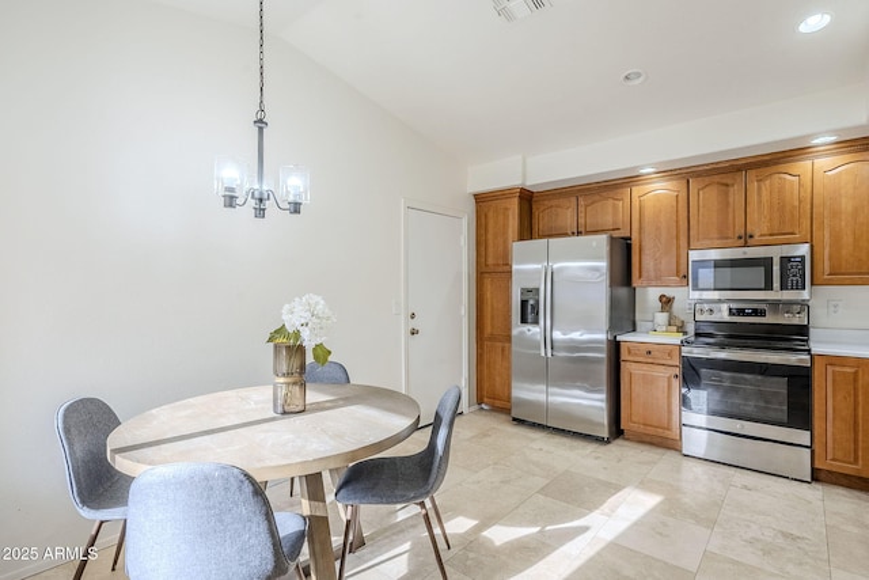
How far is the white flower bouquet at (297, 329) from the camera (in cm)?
184.9
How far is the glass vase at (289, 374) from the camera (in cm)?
184.4
